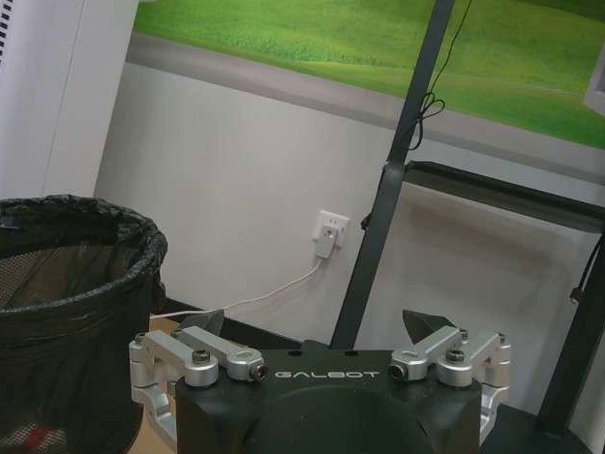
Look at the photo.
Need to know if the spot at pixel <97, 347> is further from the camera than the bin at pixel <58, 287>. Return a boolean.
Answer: False
